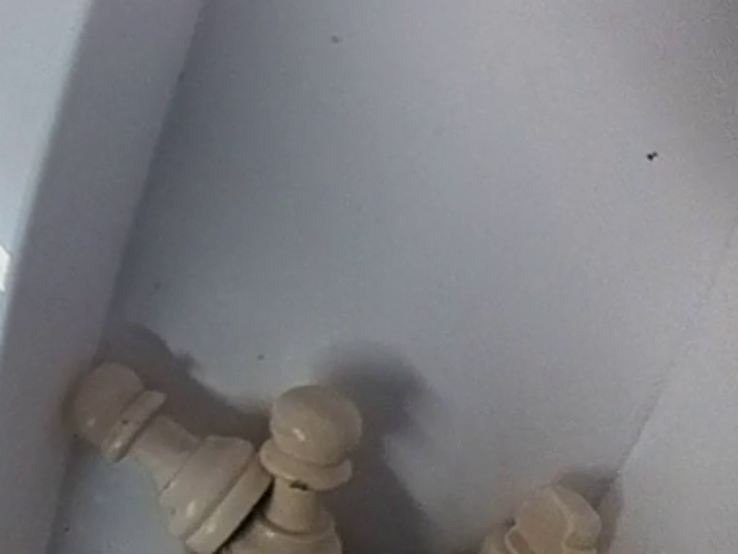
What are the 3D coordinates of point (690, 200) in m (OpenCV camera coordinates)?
(0.044, -0.010, 0.083)

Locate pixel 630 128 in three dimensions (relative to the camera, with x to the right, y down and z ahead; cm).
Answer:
(3.4, -1.9, 8.1)

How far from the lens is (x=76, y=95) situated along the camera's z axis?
76 millimetres

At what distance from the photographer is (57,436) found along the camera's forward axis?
8.6 cm

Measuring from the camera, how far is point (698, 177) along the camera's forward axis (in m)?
0.082

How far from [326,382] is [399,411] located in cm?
1.1

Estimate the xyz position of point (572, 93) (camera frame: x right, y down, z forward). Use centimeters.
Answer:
(2.6, -2.3, 8.0)

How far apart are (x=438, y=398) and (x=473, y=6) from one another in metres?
0.051

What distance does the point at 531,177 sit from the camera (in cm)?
8.2

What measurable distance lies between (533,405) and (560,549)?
0.020 metres

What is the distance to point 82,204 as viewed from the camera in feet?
0.257

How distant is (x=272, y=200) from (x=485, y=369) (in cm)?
3.6

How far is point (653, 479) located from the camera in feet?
0.274

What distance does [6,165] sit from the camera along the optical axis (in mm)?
79

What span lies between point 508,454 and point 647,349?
2.4 cm

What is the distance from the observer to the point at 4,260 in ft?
0.270

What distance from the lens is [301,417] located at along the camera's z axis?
79 mm

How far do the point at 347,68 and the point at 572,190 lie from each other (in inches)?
1.27
